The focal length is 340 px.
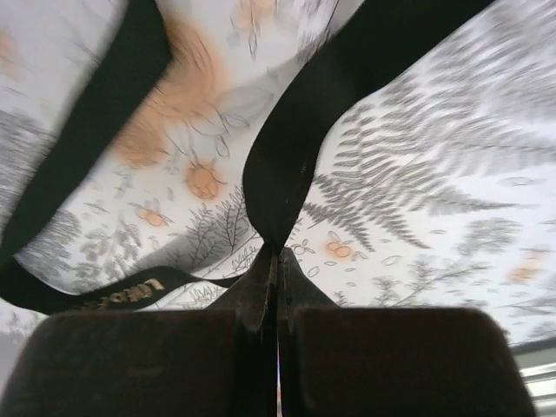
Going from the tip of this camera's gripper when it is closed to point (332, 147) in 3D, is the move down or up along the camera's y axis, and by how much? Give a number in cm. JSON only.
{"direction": "up", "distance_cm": 4.6}

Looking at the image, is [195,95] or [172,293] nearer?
[195,95]

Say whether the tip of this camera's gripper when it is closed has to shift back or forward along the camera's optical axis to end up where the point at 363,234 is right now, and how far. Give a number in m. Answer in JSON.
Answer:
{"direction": "forward", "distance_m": 0.029}

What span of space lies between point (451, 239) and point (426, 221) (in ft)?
0.06

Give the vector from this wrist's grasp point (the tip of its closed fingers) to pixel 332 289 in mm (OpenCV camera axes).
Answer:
(34, 31, 61)

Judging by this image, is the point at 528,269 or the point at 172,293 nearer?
the point at 528,269

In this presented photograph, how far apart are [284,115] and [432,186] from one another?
0.07 m

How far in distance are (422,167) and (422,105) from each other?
0.093ft

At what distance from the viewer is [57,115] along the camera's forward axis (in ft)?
0.54

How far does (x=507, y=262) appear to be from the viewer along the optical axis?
17.4cm

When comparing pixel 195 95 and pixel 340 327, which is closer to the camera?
pixel 340 327

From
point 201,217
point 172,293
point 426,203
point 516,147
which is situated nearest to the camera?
point 516,147

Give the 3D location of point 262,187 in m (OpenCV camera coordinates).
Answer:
(-0.006, -0.010, 0.162)

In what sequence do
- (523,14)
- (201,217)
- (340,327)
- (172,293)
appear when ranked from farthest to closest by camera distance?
(172,293) > (201,217) > (523,14) > (340,327)

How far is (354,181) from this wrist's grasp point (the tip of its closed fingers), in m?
0.05

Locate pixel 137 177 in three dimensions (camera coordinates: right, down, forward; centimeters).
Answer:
(-7.3, -1.7, 18.0)

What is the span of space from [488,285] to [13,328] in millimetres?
407

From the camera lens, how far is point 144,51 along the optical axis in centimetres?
13.7

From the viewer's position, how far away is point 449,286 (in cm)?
19.1

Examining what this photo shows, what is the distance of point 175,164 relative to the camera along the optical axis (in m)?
0.17

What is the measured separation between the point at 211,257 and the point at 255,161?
0.08 m

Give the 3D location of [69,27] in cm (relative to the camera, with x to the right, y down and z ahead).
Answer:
(-8.3, -7.4, 13.7)

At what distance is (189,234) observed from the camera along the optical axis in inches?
7.91

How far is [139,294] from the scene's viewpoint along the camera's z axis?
0.783 ft

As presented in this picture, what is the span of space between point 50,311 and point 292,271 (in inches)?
9.78

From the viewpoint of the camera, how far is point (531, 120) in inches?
5.07

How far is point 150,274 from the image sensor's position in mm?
230
